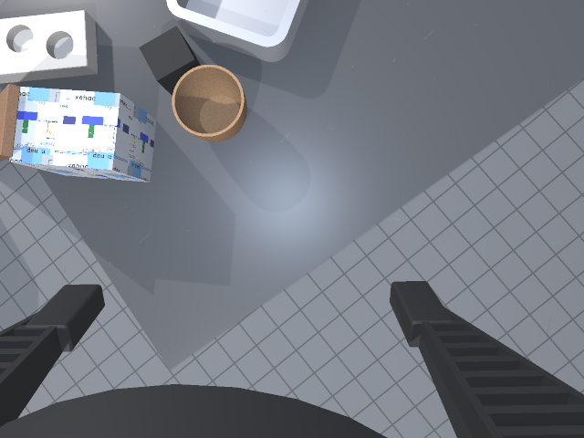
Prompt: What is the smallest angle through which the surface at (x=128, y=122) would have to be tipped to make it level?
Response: Around 90°.

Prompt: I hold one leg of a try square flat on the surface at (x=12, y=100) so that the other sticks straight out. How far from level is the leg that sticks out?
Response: Around 44°.

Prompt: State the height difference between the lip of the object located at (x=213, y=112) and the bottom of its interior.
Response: Around 0.04 m.

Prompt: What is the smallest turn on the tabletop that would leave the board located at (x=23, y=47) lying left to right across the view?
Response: Around 4°.

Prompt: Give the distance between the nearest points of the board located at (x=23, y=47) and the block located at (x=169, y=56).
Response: Around 0.06 m.

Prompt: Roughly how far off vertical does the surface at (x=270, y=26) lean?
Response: Around 90°.

